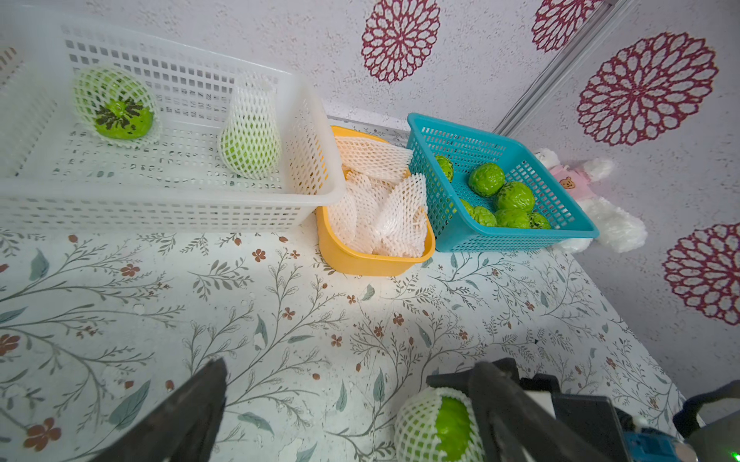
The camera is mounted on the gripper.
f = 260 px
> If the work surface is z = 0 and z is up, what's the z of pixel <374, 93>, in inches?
1.8 inches.
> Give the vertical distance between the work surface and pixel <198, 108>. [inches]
1.1 inches.
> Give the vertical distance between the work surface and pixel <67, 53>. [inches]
2.5 inches.
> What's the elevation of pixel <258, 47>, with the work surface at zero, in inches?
2.8 inches.
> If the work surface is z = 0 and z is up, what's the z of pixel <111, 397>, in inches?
0.0 inches.
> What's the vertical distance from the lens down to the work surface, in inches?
11.5 inches.
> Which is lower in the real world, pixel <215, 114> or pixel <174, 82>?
Pixel <215, 114>.
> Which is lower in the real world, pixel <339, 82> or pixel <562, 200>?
Pixel <339, 82>.
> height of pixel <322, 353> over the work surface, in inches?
0.0 inches.
